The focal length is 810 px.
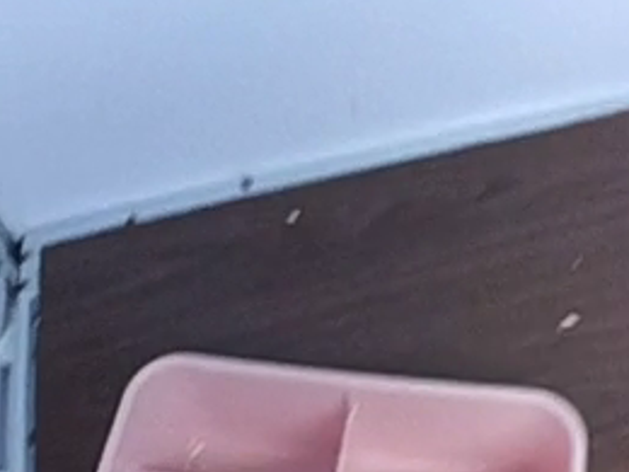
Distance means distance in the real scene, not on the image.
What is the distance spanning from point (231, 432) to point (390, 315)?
0.487ft

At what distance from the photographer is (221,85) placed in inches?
22.71

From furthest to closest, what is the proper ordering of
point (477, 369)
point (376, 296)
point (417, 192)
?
1. point (417, 192)
2. point (376, 296)
3. point (477, 369)

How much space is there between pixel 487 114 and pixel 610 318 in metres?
0.206

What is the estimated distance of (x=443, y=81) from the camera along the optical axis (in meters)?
0.598

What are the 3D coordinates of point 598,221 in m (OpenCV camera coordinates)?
(0.200, -0.010, 0.549)

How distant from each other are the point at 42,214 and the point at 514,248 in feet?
1.217

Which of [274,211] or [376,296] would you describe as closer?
[376,296]

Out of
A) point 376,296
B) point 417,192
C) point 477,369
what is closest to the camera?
point 477,369

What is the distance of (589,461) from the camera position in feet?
1.443

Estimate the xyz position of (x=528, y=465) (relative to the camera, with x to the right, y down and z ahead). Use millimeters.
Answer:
(104, 115, 384)

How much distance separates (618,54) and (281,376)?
1.260ft

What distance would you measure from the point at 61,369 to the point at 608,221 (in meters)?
0.397

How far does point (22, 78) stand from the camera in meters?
0.544

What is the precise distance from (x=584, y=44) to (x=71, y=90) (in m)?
0.384

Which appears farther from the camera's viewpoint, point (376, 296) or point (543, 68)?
point (543, 68)

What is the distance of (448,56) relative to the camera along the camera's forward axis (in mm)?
583

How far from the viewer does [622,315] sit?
0.497 m

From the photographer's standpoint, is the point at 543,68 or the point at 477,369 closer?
the point at 477,369

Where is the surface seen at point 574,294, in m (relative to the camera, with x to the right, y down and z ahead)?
(0.171, 0.039, 0.515)

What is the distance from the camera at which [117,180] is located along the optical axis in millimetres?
626

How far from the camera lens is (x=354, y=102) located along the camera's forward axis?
1.982 feet

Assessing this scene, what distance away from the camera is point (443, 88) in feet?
1.977
